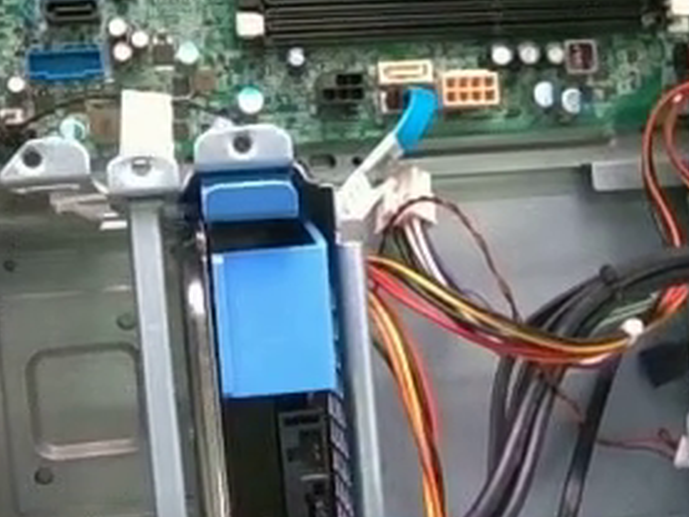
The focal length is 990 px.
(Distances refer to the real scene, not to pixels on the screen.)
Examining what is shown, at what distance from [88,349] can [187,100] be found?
89mm

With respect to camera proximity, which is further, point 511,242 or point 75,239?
point 511,242

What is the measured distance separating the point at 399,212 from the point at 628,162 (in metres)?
0.089

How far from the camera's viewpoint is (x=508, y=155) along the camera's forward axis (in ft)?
1.135

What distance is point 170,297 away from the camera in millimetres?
186

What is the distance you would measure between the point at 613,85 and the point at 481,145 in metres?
0.049

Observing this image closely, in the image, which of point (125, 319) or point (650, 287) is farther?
point (125, 319)

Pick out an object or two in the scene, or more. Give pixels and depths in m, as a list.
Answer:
- disk (274, 426): 0.183 m

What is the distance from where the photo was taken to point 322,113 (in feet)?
1.058

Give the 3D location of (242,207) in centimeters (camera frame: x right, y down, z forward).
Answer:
(-1.8, -0.9, 17.3)

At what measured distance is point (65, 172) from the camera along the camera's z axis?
0.171 metres

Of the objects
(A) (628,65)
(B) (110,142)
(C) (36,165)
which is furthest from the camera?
(A) (628,65)

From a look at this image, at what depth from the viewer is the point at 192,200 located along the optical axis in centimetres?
18.0

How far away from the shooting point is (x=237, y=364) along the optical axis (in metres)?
0.178

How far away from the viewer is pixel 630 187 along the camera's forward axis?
345 millimetres

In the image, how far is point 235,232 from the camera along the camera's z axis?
0.180 metres

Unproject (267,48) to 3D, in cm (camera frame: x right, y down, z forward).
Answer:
(-2.5, -6.8, 32.0)

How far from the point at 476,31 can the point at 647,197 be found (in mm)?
81
